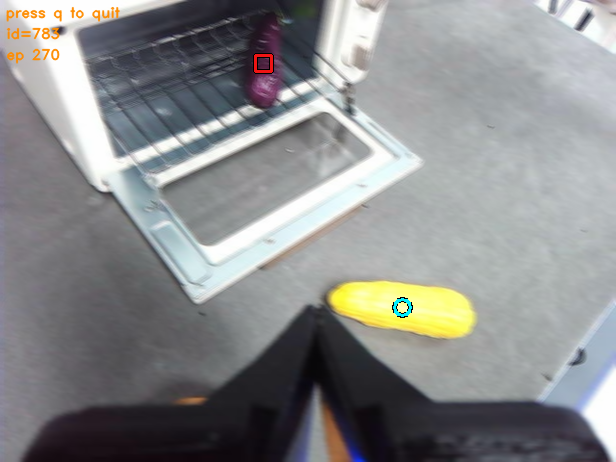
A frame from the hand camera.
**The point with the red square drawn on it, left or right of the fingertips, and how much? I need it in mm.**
left by 58

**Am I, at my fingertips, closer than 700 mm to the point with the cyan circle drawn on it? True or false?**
true

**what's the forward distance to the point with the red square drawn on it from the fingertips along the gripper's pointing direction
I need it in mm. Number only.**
404

